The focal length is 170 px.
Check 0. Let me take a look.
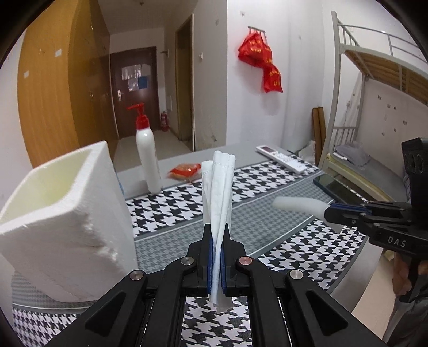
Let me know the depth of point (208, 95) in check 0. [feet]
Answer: Around 5.0 feet.
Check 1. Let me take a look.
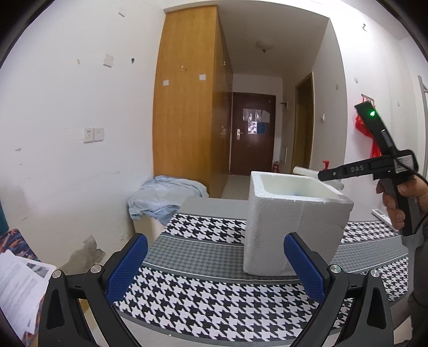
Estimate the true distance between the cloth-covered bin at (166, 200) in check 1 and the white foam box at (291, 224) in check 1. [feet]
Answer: Around 3.5 feet.
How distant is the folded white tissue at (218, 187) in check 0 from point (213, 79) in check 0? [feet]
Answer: Around 5.1 feet.
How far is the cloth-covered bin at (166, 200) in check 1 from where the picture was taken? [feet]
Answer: Around 3.9 feet.
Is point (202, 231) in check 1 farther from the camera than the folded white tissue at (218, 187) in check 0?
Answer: Yes.
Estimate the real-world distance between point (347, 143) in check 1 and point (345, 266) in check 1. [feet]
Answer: Around 4.5 feet.
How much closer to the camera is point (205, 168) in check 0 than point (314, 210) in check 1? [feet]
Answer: 0.2 feet.
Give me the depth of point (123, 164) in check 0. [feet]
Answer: Around 7.0 feet.
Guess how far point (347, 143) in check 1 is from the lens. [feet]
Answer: Around 3.7 feet.
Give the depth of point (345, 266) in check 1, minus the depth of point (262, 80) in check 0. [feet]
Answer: -3.3 feet.
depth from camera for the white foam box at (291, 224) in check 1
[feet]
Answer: Around 0.7 feet.
